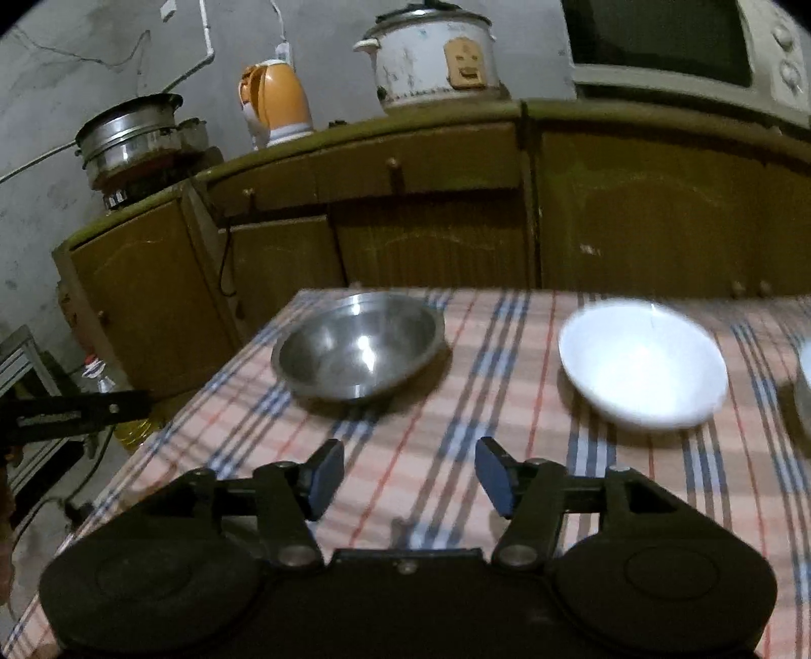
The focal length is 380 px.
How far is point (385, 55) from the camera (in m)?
0.582
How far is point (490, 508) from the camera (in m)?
0.243
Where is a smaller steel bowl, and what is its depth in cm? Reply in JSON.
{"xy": [361, 346], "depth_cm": 40.4}
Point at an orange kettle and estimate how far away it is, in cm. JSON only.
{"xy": [271, 92], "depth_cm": 67.7}
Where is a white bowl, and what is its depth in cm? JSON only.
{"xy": [637, 358], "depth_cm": 30.7}
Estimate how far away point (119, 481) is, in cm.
28.7
